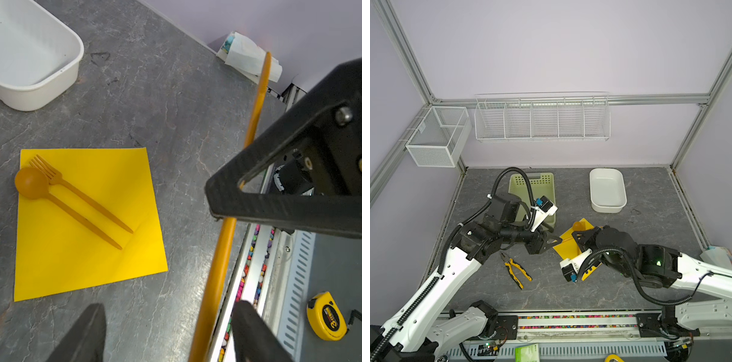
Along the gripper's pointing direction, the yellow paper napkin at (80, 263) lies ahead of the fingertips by 8 inches.
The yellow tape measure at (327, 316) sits 17 inches from the gripper's fingertips.
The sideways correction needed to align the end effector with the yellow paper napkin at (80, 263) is 4 inches left.
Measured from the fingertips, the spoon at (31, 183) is 13 inches away.
